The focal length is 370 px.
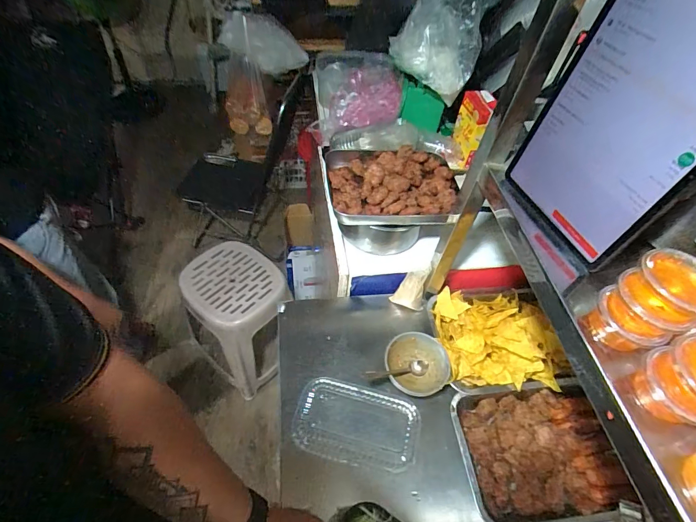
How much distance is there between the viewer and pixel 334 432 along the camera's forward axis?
611mm

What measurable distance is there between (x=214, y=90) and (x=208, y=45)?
0.796 feet

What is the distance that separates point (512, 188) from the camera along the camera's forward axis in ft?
1.540

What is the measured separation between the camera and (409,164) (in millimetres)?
741

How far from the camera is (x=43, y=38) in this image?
67.76 inches

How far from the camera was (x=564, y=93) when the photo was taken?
373mm

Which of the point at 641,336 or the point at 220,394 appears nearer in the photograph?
the point at 641,336

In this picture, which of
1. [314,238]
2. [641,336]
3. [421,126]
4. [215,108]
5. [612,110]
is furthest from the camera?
[215,108]

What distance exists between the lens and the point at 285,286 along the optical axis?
4.044ft

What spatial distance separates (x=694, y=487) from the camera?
0.274m

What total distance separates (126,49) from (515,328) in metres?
2.707

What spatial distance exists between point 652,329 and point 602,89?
0.225m

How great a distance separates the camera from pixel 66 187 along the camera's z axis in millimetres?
1766

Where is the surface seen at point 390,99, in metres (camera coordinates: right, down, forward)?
(0.108, -0.407, 0.930)

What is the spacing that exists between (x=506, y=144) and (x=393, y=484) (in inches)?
20.96

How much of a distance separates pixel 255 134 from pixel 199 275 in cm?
51.9

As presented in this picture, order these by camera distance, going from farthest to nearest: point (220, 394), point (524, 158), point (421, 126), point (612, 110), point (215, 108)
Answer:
point (215, 108) > point (220, 394) > point (421, 126) > point (524, 158) > point (612, 110)

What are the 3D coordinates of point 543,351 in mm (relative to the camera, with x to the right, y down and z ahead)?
(349, 163, 659)

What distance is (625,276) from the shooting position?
322 mm

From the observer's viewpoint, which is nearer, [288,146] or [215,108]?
[288,146]

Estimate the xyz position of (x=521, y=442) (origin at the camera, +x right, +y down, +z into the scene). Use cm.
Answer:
(28.9, 30.1, 61.2)

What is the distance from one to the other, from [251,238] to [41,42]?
1312mm

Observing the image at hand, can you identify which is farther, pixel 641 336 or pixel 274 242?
pixel 274 242
